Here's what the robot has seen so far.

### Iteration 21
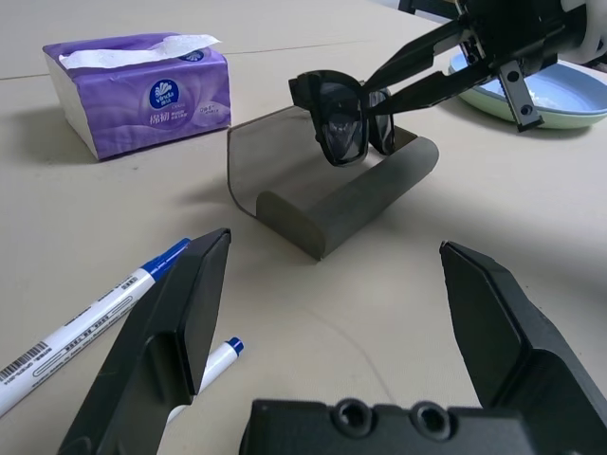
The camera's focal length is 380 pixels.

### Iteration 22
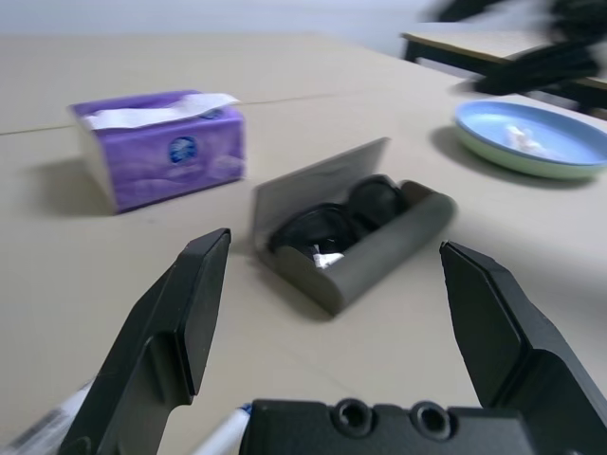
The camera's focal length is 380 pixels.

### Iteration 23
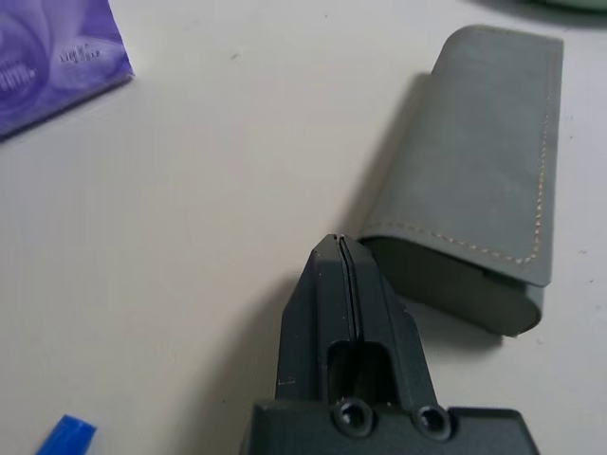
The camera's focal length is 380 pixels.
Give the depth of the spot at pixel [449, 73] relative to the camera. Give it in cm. 16.4 centimetres
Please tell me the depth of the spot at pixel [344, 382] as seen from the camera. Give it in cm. 7.8 centimetres
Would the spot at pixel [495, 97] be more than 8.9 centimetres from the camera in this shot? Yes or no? Yes
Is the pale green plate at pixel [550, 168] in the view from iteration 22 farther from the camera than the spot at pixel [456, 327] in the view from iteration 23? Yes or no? Yes
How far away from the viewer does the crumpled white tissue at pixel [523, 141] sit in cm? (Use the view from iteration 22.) 46.0 centimetres
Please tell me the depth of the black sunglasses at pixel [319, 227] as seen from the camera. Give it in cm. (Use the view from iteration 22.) 26.5 centimetres
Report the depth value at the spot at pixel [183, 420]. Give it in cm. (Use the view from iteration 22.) 17.2 centimetres
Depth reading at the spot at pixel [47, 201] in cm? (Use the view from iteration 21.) 24.9 centimetres
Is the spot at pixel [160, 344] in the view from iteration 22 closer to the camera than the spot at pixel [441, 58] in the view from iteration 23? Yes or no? Yes
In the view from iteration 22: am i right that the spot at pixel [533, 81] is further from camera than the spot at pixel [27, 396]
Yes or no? Yes
